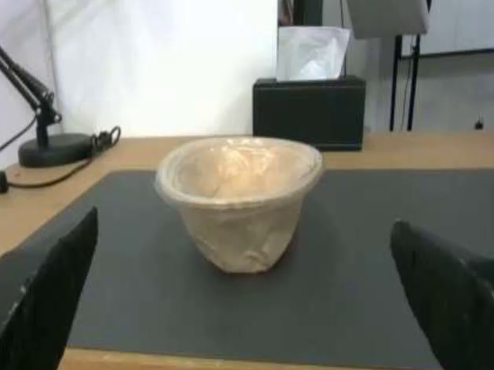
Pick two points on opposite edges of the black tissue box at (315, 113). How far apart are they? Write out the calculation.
Actual size ≈ 19.4 cm
Edges: (253, 113), (364, 113)
Size in the image = 364 - 253 = 111 px
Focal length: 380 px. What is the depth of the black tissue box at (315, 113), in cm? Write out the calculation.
Depth = focal length × actual size / size in the image = 380 × 19.4 / 111 = 66.4 cm
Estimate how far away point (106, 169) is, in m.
0.67
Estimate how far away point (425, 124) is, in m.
2.79
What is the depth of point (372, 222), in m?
0.42
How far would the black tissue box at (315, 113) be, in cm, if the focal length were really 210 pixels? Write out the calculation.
Depth = focal length × actual size / size in the image = 210 × 19.4 / 111 = 36.7 cm
